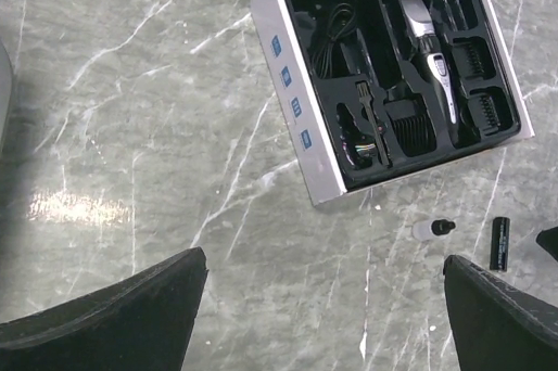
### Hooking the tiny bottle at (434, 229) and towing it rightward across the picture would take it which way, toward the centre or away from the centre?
Away from the centre.

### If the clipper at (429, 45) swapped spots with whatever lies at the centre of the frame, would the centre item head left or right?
Right.

